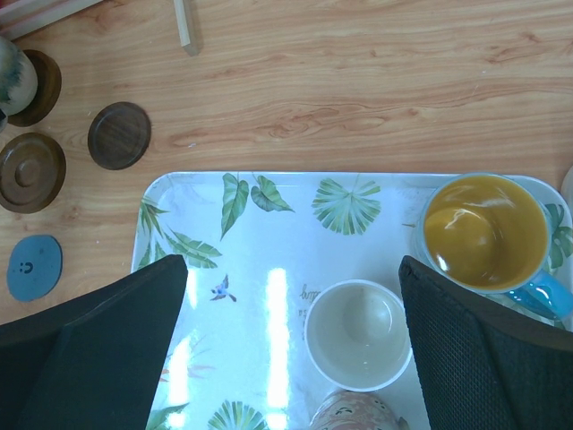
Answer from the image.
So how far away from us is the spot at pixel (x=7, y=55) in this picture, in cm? 48 cm
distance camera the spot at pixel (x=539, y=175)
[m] 0.36 m
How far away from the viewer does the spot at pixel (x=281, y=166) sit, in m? 0.44 m
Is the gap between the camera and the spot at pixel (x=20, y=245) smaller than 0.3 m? no
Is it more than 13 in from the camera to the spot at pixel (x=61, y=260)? yes
